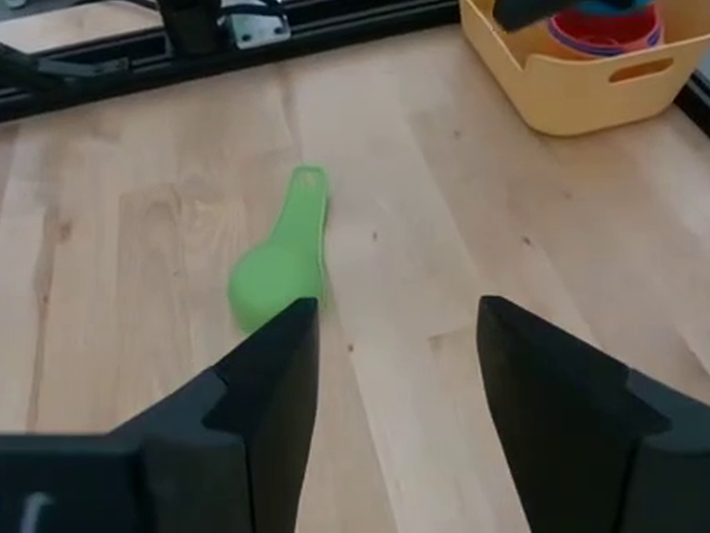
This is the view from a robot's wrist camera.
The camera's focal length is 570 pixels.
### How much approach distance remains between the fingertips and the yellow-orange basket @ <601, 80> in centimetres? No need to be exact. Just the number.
29

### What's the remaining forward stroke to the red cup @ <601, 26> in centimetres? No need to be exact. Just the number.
34

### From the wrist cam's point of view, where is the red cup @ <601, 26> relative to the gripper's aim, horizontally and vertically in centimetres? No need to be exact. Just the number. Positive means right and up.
(18, 5)

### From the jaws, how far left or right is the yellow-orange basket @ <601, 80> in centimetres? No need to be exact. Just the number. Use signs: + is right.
16

